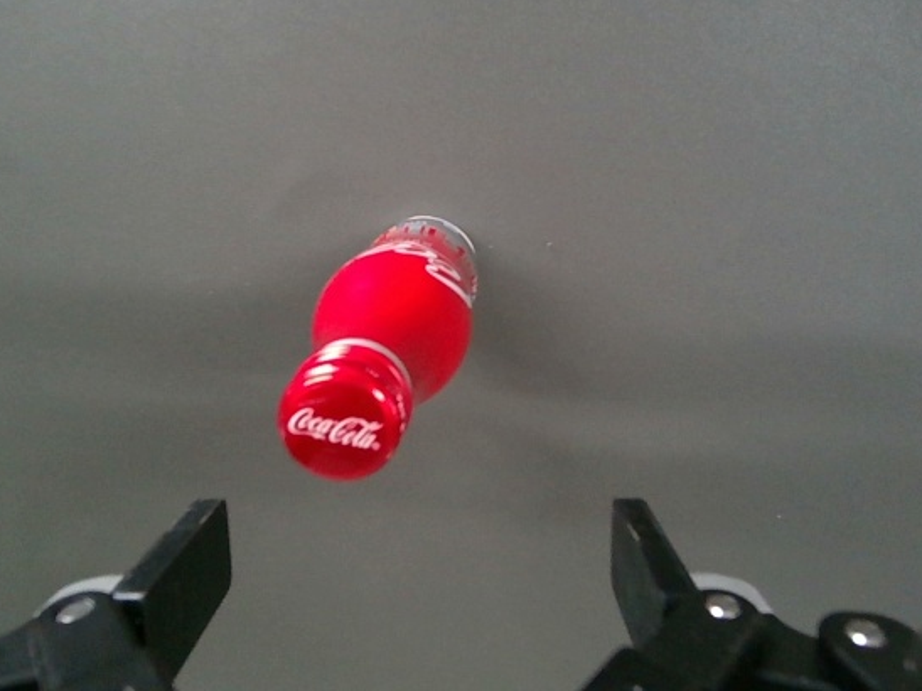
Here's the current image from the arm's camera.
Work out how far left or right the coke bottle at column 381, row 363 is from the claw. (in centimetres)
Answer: Probably 0.7 centimetres left.
